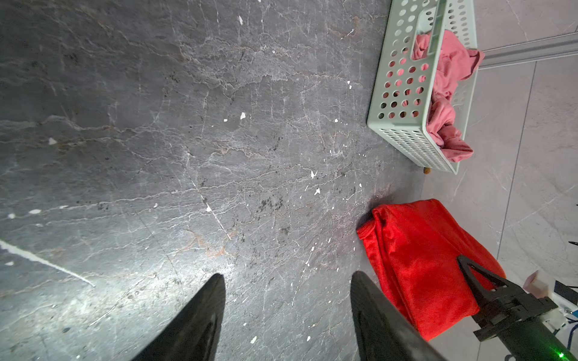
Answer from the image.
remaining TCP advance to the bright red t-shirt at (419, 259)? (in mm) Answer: Something like 171 millimeters.
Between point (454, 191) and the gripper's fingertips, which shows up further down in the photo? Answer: The gripper's fingertips are further down in the photo.
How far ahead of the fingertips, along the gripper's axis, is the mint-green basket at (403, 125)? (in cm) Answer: 20.7 centimeters forward.
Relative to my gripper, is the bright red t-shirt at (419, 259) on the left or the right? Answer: Hmm, right.
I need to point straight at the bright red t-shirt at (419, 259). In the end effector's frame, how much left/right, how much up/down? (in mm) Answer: It's 216 millimeters right and 179 millimeters down.
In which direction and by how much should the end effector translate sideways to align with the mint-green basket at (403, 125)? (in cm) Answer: Approximately 15.8 centimeters right.
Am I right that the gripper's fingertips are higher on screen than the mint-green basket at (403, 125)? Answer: No.
